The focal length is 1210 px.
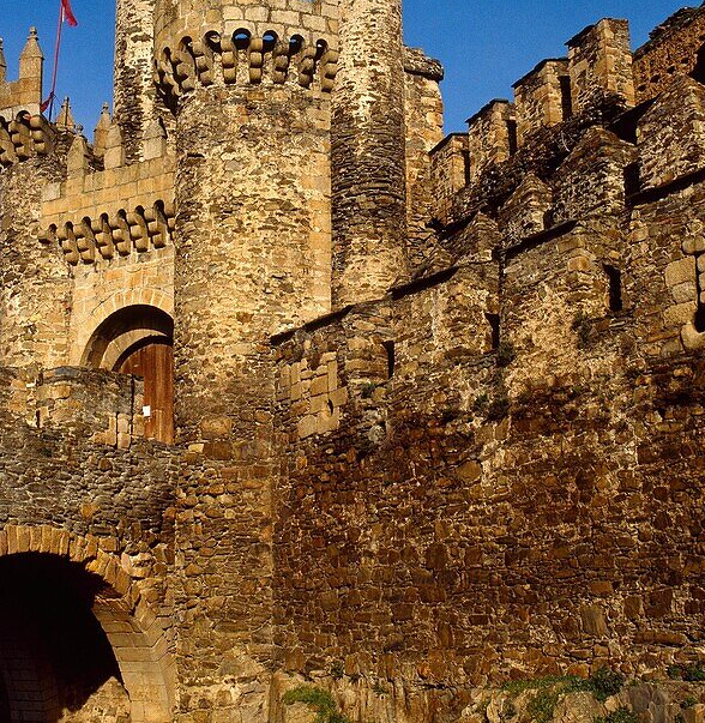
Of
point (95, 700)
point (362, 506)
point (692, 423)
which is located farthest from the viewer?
point (95, 700)

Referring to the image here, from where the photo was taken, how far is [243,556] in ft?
48.8

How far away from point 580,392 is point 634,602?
1975mm

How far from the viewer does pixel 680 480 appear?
977cm

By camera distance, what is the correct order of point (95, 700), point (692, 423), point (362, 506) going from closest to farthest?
point (692, 423) → point (362, 506) → point (95, 700)

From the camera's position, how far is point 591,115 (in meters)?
14.9

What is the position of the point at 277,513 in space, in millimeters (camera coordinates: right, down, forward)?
(-936, 1900, 15011)

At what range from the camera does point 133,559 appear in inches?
584

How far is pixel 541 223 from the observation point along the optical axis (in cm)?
1407

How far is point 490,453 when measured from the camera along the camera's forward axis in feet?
38.9

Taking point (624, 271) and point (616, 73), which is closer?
point (624, 271)

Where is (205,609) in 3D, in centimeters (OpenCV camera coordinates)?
(-180, 305, 1470)

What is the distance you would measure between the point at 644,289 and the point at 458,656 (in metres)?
3.98

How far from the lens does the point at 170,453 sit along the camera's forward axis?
15410 mm

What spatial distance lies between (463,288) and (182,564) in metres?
5.17

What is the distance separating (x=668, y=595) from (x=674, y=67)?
24.2ft

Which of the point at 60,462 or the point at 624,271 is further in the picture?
the point at 60,462

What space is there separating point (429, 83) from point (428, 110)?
52 cm

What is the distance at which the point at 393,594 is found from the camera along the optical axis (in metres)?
12.8

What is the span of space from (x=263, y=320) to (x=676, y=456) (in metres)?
6.80

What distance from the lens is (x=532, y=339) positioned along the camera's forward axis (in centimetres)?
1162

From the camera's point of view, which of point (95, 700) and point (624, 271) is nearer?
point (624, 271)

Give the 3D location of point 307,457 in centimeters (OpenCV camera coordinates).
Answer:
(-54, 116, 1455)
